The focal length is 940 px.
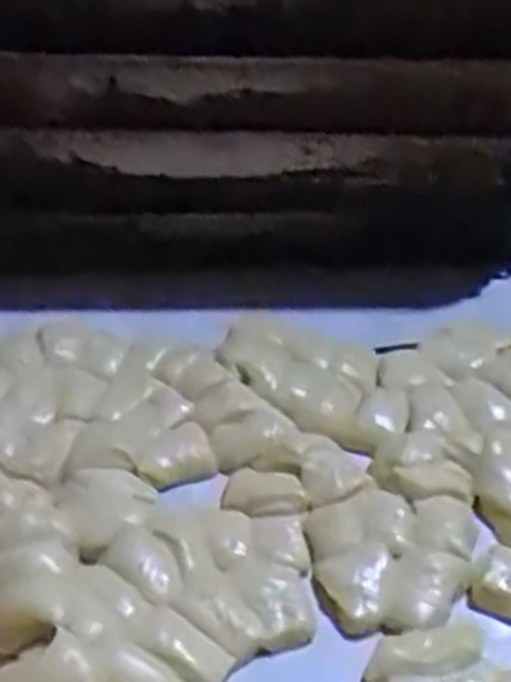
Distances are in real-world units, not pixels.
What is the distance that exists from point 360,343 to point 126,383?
163mm

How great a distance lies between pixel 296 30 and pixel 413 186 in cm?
13.8

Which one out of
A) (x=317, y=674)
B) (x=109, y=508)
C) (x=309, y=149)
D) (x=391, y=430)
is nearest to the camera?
(x=317, y=674)

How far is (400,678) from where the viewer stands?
447mm

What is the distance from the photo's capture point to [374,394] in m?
0.595

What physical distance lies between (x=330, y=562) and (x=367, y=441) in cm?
9.4

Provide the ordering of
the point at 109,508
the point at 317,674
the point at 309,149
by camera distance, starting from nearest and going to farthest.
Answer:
the point at 317,674, the point at 109,508, the point at 309,149

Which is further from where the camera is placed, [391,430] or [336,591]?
[391,430]

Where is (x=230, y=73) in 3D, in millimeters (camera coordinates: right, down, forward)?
(-16, -167, 595)

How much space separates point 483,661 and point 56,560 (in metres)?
0.220

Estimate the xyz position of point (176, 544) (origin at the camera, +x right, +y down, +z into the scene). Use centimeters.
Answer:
(-4.2, 10.8, 49.4)

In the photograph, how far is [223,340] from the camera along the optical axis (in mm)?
633

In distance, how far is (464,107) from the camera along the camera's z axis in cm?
61.2

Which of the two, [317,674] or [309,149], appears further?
[309,149]

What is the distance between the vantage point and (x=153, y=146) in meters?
0.640

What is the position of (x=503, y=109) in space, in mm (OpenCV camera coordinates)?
(160, -150, 620)

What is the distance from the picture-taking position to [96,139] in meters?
0.636

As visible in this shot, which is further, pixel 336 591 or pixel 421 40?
pixel 421 40

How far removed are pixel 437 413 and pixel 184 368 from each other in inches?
6.36

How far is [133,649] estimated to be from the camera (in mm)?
444

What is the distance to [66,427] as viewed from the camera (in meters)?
0.570

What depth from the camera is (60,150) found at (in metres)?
0.641

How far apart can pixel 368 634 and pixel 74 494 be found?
7.08 inches
